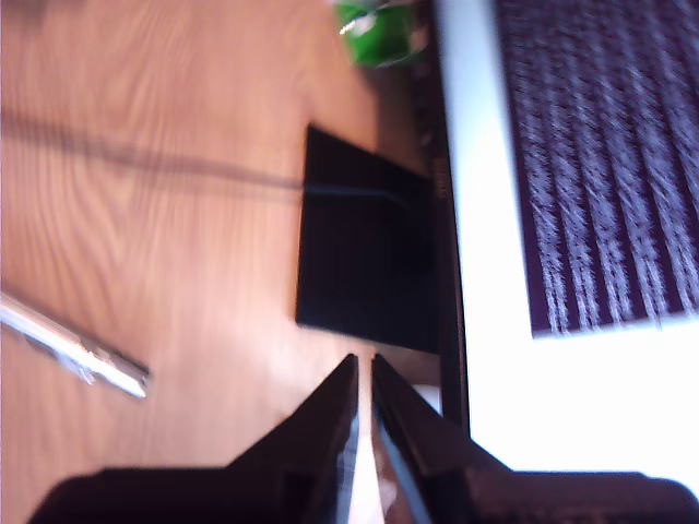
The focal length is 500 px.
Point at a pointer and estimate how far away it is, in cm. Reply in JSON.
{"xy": [71, 349], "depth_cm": 25.9}
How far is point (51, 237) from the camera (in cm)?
27.9
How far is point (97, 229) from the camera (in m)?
0.297
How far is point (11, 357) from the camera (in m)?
0.251
